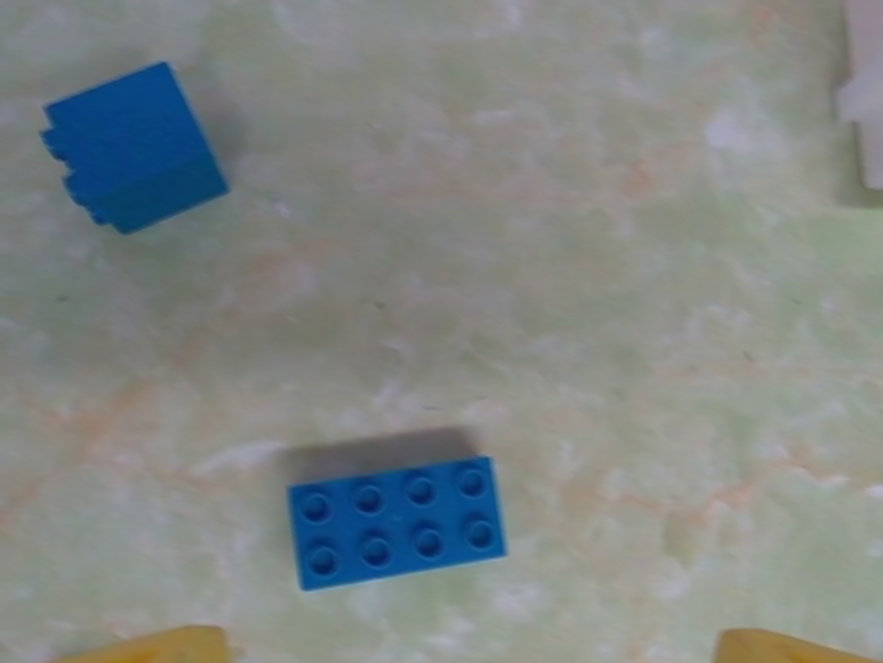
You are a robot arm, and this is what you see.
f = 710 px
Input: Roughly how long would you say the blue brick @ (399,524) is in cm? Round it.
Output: about 6cm
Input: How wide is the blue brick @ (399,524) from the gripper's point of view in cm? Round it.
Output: about 3cm
